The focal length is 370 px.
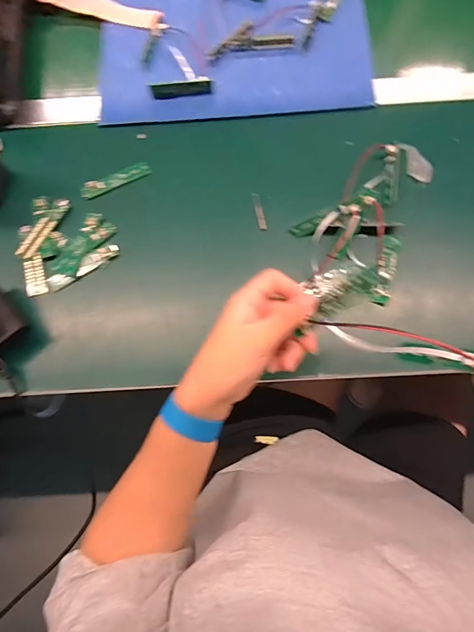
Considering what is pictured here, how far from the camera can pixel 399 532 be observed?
293 millimetres

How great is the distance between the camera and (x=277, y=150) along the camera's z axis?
18.56 inches

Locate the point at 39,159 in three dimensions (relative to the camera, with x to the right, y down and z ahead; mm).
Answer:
(-252, -200, 476)

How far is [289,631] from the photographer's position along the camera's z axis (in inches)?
8.20

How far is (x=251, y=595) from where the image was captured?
223mm

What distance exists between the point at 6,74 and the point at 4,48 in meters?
0.03

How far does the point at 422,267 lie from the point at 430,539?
280 mm

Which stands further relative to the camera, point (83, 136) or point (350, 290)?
point (83, 136)

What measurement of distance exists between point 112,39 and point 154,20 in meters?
0.06

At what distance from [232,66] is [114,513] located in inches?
21.10

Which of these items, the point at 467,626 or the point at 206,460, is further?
the point at 206,460

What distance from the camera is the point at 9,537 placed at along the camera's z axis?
1.02m

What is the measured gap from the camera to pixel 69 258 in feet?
1.44

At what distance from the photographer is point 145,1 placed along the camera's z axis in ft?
1.74

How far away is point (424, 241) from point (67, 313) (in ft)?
1.40

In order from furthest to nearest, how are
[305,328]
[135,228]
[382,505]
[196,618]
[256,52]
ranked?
[256,52]
[135,228]
[382,505]
[305,328]
[196,618]

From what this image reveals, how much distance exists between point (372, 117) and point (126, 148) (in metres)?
0.32

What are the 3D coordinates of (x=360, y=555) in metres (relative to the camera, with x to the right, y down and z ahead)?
(0.087, 0.168, 0.261)

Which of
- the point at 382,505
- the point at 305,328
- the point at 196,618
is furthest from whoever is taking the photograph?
the point at 382,505

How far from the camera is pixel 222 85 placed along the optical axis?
0.49 metres

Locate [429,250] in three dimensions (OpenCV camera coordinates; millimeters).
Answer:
(226, -77, 436)

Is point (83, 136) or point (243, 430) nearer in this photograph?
point (83, 136)

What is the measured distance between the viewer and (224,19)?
511 mm
